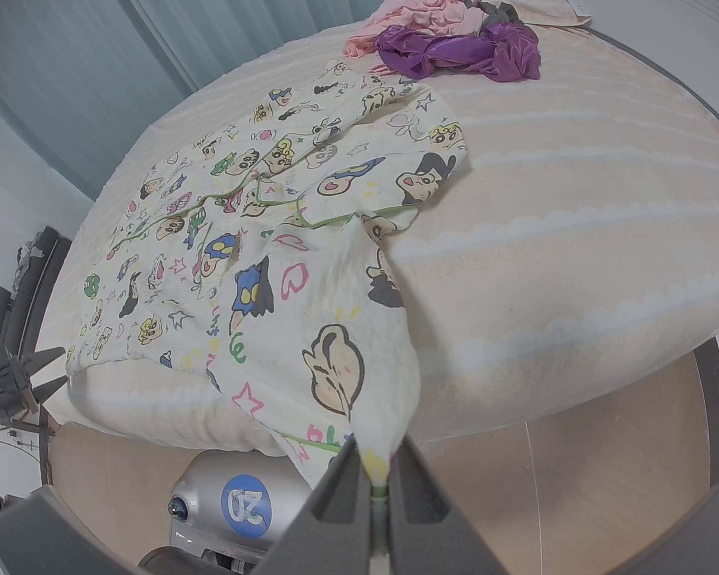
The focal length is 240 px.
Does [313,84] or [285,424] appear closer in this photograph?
[285,424]

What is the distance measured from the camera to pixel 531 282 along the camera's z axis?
0.437ft

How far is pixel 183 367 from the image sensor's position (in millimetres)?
152

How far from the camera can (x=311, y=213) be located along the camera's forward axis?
0.544ft

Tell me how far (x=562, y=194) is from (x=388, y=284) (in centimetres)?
17.0

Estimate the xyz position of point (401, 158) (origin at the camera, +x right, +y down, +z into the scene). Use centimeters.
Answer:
(3.1, -9.9, 17.6)

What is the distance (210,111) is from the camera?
0.543 m

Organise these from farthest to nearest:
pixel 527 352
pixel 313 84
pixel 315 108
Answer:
pixel 313 84
pixel 315 108
pixel 527 352

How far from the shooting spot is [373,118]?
0.240 m

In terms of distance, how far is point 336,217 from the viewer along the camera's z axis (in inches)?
6.27

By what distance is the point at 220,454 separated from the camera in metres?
0.313

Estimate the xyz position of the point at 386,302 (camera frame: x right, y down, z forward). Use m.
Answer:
(0.011, 0.006, 0.098)

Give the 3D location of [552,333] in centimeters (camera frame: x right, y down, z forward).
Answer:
(11.3, 2.6, 11.8)

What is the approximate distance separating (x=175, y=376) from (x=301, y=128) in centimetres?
31.0

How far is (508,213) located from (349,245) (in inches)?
4.91

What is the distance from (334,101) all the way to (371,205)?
0.249 metres

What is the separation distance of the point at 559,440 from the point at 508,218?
0.517 metres

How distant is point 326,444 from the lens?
0.287 feet

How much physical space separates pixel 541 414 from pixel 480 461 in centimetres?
40.2

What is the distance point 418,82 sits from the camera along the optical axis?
0.946 feet

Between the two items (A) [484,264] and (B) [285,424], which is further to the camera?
(A) [484,264]

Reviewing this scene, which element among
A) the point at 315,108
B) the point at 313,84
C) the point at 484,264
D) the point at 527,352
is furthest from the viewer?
the point at 313,84

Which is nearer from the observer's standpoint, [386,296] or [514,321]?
[386,296]
